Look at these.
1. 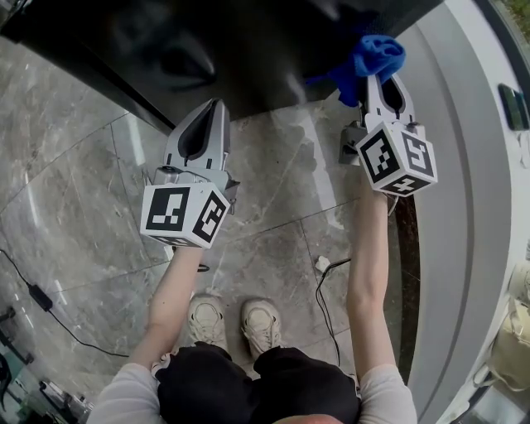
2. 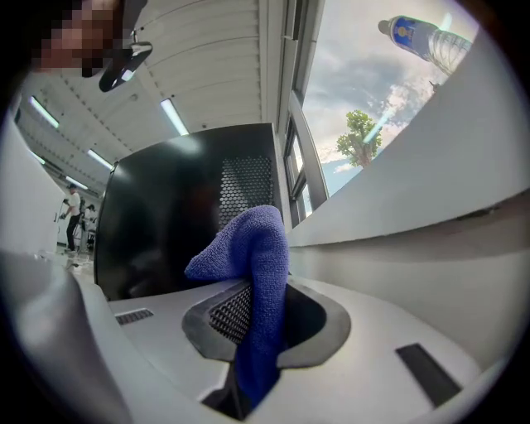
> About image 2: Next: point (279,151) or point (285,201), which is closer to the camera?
Point (285,201).
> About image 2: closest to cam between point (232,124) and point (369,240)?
Point (369,240).
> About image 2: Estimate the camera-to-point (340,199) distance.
0.2 m.
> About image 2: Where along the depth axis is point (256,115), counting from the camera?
2.3 m.
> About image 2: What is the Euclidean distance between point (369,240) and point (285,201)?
1.8 m.
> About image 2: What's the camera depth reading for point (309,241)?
0.4 m.
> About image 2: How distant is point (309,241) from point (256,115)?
2.9 m.
